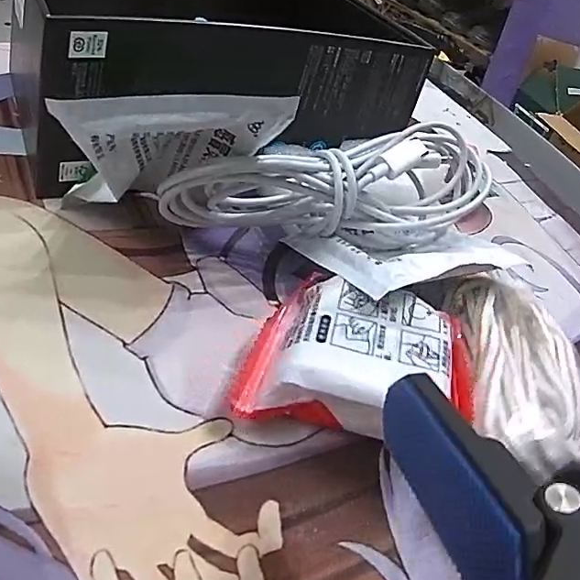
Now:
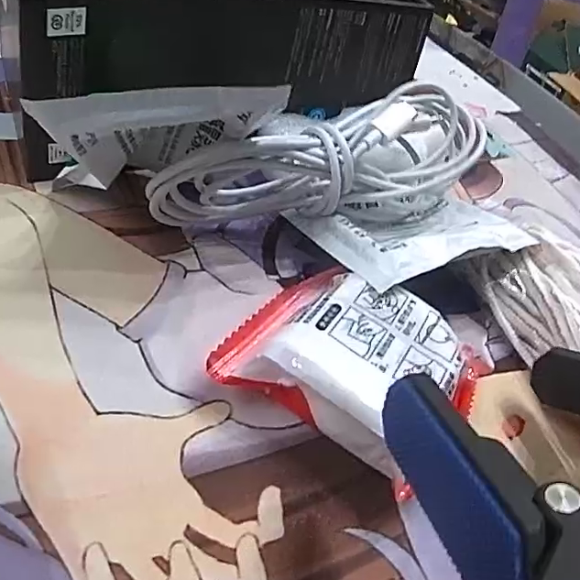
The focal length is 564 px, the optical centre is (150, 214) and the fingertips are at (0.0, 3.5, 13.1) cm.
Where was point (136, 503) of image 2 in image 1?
[143, 513]
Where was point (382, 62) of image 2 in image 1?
[383, 101]
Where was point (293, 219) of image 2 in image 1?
[294, 240]
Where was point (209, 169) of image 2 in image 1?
[218, 178]
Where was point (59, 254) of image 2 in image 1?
[67, 269]
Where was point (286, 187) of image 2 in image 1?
[290, 203]
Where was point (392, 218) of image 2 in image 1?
[390, 246]
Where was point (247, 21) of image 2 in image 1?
[259, 55]
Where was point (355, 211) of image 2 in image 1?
[354, 236]
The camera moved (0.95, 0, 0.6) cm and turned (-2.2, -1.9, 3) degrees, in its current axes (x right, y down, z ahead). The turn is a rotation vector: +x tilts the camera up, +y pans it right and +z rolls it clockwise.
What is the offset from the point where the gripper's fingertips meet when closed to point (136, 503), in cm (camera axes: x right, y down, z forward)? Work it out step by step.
In image 1: (143, 513)
Lens distortion: noticeable, but triangulation still works here
Corrected for the turn = (143, 513) rotated by (2.2, 1.9, -3) degrees = (176, 485)
Disparity in x = 176 - 136 = 40 px
Pixels from centre = 176 - 150 = 26 px
Depth = (focal length × move right - pixels from centre × move ahead) / disparity = (564 × 0.95 - 26 × 0.6) / 40 = (535.8 - 15.6) / 40 = 520.2 / 40 = 13.0 cm
Right of the camera ≈ -0.3 cm
Down from the camera ≈ 7.3 cm
From the fingertips = (right, down, depth) - fingertips = (-0.3, 7.3, 13.0) - (0.0, 3.5, 13.1) = (-0.3, 3.8, -0.1) cm
Between the fingers? no
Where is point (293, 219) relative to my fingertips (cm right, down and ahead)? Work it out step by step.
In image 1: (294, 240)
Lens distortion: small
Corrected for the turn = (294, 240) rotated by (2.2, 1.9, -3) degrees = (315, 210)
Disparity in x = 315 - 293 = 22 px
Pixels from centre = 315 - 150 = 165 px
Depth = (focal length × move right - pixels from centre × move ahead) / disparity = (564 × 0.95 - 165 × 0.6) / 22 = (535.8 - 99) / 22 = 436.8 / 22 = 19.9 cm
Right of the camera ≈ 5.2 cm
Down from the camera ≈ 0.2 cm
From the fingertips = (right, down, depth) - fingertips = (5.2, 0.2, 19.9) - (0.0, 3.5, 13.1) = (5.2, -3.3, 6.8) cm
Between the fingers? no
